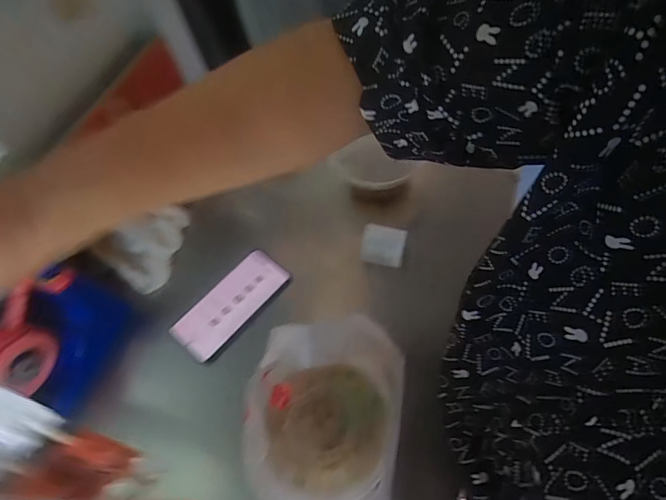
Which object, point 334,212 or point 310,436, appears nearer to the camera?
point 310,436

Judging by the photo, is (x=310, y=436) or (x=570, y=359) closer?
(x=570, y=359)

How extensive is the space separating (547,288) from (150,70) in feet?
2.167

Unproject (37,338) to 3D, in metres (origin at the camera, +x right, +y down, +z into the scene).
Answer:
(-0.322, 0.097, 0.514)

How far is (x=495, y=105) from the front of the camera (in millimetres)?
231

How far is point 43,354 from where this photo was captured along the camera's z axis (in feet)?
1.693

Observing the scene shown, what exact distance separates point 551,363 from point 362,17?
24.5cm

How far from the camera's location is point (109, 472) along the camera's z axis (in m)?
0.280

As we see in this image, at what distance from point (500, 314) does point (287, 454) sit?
9.48 inches

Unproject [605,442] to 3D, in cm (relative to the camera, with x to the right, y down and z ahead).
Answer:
(15.3, 10.8, 22.5)

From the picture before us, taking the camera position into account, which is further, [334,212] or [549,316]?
[334,212]

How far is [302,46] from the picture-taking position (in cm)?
24.8

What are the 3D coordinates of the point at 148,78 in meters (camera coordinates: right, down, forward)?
(-0.272, -0.256, 0.674)

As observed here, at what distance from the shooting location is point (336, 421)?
0.423 metres

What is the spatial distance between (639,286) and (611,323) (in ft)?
0.093

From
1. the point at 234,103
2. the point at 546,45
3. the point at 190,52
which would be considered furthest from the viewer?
the point at 190,52

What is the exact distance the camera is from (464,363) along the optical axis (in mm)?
332

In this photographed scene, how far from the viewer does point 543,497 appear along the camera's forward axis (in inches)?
9.88

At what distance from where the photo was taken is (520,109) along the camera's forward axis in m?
0.222

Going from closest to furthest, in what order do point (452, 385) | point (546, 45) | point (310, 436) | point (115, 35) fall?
point (546, 45)
point (452, 385)
point (310, 436)
point (115, 35)

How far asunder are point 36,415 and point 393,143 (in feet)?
0.865

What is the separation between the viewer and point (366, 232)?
58.5 cm

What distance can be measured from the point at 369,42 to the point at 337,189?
1.377ft
